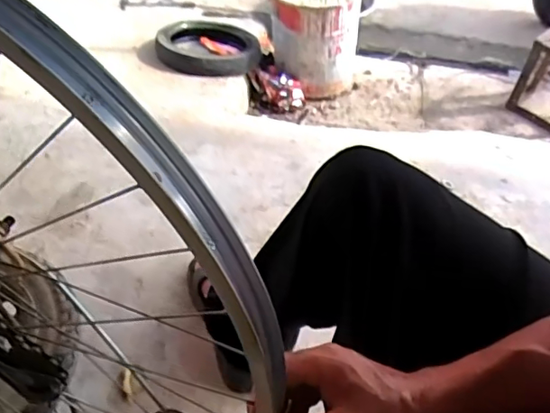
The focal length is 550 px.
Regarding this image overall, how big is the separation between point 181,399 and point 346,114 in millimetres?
1224

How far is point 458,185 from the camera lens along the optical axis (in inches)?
49.55

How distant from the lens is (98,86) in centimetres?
25.2

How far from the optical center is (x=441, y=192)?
54.9 centimetres

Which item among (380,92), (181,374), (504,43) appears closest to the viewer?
(181,374)

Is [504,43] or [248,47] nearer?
[248,47]

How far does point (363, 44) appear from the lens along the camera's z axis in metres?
2.187

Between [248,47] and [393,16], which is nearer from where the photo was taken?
[248,47]

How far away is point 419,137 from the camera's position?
1.456 m

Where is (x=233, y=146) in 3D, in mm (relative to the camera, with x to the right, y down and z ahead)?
(-103, -150, 1375)

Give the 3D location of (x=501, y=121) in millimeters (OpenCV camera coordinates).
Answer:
(778, -292, 1886)

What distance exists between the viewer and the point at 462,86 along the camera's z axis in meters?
2.033

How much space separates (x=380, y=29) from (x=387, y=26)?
2.47 inches

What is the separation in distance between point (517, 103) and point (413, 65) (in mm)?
409

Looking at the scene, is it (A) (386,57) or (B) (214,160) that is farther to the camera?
(A) (386,57)

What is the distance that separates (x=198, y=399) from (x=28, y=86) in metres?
1.070

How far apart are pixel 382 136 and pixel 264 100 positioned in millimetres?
540

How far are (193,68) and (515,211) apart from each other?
3.340 ft

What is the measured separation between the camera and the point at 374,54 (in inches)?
83.31

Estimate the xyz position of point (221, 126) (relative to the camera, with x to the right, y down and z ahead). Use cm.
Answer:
(-14.4, -21.4, 147.3)

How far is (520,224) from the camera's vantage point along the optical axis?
118.0 centimetres

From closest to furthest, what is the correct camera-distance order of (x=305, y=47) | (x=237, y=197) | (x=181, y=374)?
(x=181, y=374)
(x=237, y=197)
(x=305, y=47)

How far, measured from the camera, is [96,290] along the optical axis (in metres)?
1.011
